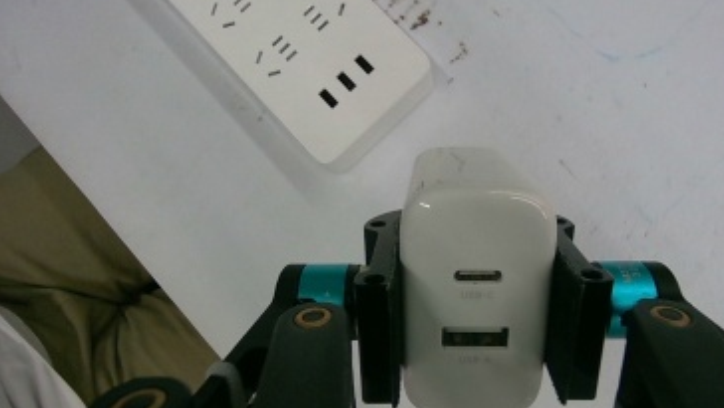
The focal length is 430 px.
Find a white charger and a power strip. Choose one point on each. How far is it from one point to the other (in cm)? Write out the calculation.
White charger: pixel (480, 221), depth ≈ 8.1 cm
Power strip: pixel (327, 62), depth ≈ 24.6 cm
Gap in the image plane ≈ 11.0 cm
Depth gap = 24.6 - 8.1 = 16.5 cm
Total distance = √(gap in the image plane² + depth gap²) = √(11.0² + 16.5²) = 19.8 cm
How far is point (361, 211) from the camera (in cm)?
26.8
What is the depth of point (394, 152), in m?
0.268
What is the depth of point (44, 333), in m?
0.423
